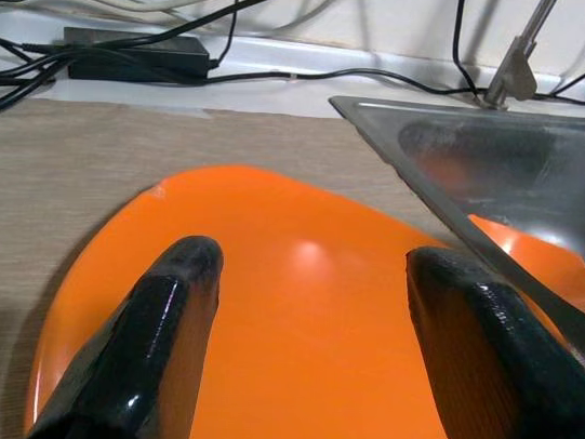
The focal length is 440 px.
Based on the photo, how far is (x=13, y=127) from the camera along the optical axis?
0.30 metres

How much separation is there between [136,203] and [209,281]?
0.546 feet

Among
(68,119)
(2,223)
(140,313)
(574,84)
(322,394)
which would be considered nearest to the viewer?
(140,313)

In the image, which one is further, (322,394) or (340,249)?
(340,249)

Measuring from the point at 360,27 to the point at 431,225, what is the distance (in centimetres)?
33.0

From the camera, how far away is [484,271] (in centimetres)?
8.2

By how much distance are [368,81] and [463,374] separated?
54.3cm

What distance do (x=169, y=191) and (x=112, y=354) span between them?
20.4cm

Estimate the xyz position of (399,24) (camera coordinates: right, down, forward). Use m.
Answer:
(0.136, -0.249, 0.561)

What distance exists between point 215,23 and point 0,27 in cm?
20.0

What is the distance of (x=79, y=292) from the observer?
0.600ft

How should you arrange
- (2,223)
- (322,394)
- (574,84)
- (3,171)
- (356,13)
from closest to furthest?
(322,394), (2,223), (3,171), (356,13), (574,84)

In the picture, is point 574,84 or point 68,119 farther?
point 574,84

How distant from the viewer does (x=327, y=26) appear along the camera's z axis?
0.53 m

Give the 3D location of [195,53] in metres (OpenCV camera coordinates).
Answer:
(-0.098, -0.165, 0.431)

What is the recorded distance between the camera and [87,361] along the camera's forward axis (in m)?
0.06

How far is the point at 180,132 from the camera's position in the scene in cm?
34.7

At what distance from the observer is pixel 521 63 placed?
54.3cm

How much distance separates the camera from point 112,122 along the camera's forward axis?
0.34 meters

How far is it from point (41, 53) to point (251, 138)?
212mm

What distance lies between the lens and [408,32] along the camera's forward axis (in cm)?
57.3

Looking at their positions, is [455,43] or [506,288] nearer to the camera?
[506,288]

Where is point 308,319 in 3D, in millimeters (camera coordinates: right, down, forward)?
(7, 49, 213)
